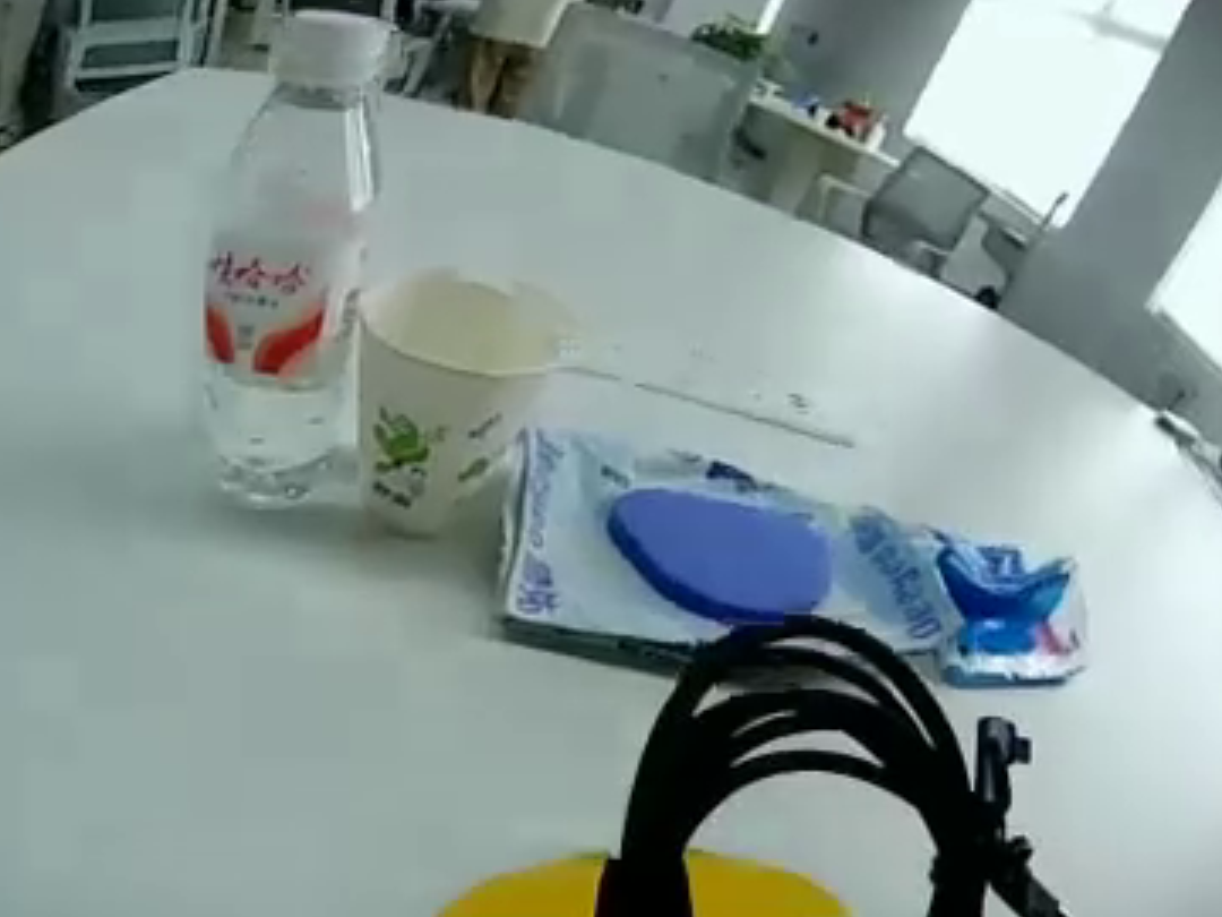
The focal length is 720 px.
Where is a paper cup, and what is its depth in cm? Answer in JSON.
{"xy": [439, 395], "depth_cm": 22.4}
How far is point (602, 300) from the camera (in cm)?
48.6
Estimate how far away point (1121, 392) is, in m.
1.181
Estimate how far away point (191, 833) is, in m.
0.159
